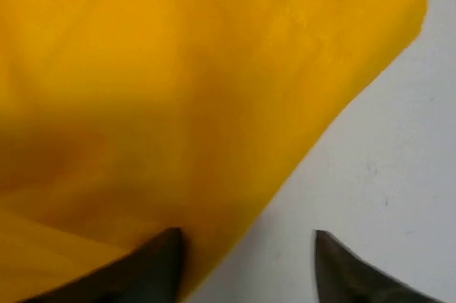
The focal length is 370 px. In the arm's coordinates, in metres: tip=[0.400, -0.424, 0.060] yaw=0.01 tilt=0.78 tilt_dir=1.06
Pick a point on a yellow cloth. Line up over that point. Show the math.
Yellow cloth: at (144, 99)
Going straight down, the gripper lands at: (216, 214)
Offset right in the image: about -0.029 m
Offset up in the image: about 0.054 m
Image right, in the arm's axes = (cos(yaw), sin(yaw)) = (cos(0.01), sin(0.01)) = (1.000, 0.010)
Image up, in the arm's axes = (-sin(yaw), cos(yaw)) = (-0.010, 1.000)
Move = offset right * image right + offset up * image up = -0.029 * (1.000, 0.010) + 0.054 * (-0.010, 1.000) = (-0.030, 0.054) m
Target = tip + move = (0.400, -0.424) + (-0.030, 0.054) = (0.370, -0.370) m
Distance to move = sqrt((-0.030)^2 + 0.054^2) = 0.062 m
Lined up already (within 0.02 m)? 0.062 >= 0.02, so no
